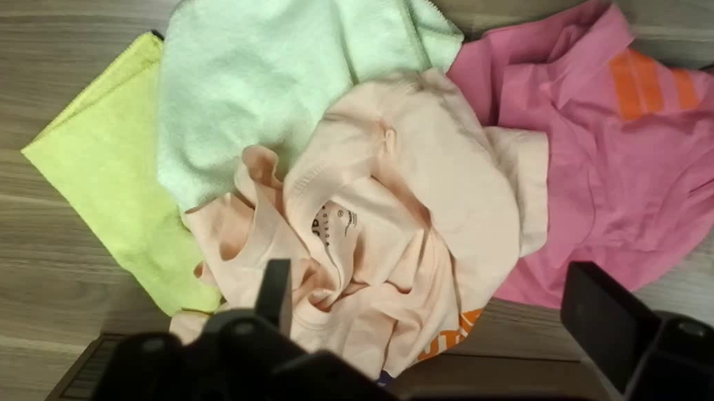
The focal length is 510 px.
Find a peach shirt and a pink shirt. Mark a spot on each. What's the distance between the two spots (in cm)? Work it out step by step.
Peach shirt: pixel (386, 239), depth ≈ 35.8 cm
Pink shirt: pixel (615, 177), depth ≈ 36.6 cm
Offset in the image plane ≈ 17.2 cm
Depth offset = 36.6 - 35.8 = 0.8 cm
Straight-line distance = √(offset in the image plane² + depth offset²) = √(17.2² + 0.8²) = 17.2 cm
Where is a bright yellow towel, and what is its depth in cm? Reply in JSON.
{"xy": [116, 191], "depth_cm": 42.2}
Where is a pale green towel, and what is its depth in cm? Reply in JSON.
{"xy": [282, 80], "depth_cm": 34.9}
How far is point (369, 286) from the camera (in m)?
0.386
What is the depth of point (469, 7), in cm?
34.9
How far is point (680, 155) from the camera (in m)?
0.357
